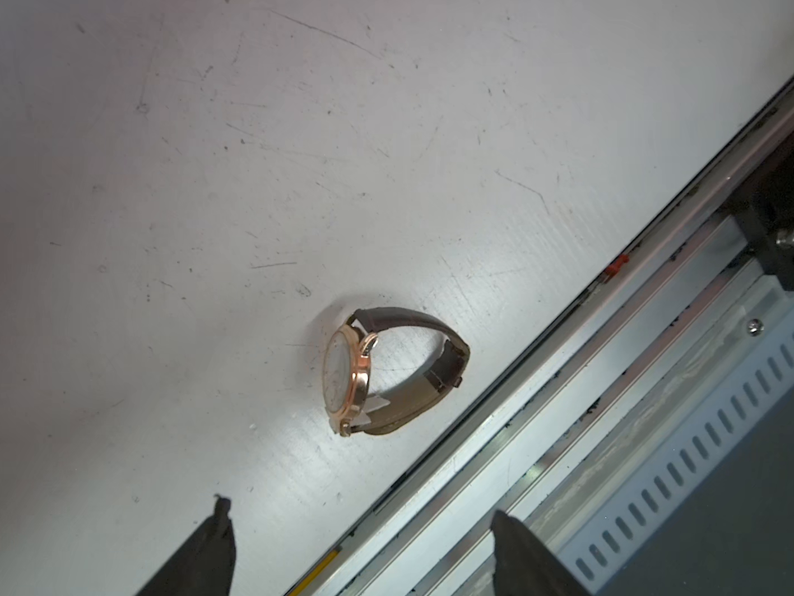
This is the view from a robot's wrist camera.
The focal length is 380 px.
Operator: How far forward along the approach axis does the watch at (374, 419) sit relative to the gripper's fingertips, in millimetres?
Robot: About 77 millimetres.
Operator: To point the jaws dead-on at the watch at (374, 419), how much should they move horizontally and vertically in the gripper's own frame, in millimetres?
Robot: 7 millimetres right; 29 millimetres down.
